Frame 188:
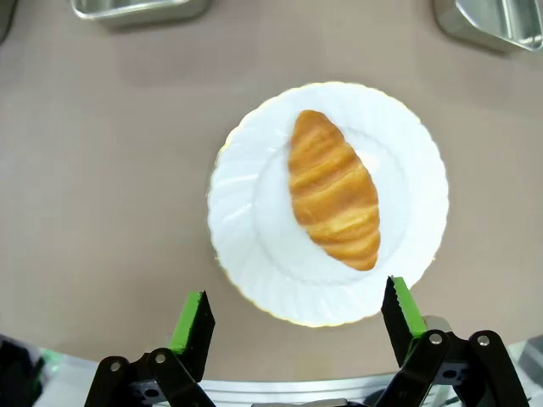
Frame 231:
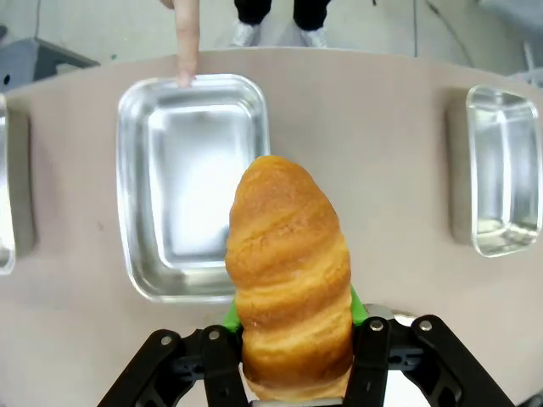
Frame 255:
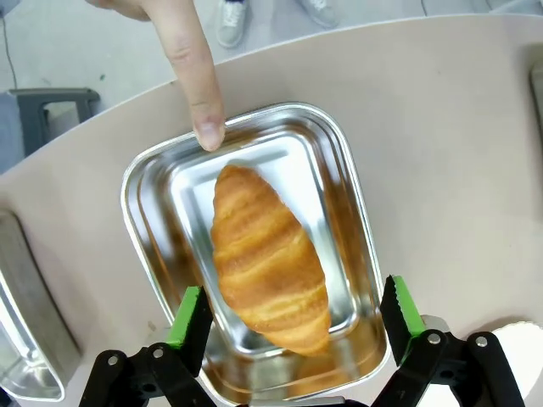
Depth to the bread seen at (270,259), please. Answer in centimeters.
17.7
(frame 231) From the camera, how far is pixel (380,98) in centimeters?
30.1
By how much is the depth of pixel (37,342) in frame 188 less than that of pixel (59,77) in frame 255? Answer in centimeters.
71.5
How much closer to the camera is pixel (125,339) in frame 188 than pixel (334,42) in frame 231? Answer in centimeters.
85.8
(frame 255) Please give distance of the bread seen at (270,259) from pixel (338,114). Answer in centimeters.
10.8
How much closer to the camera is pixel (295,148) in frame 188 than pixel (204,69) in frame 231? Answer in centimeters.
4.2
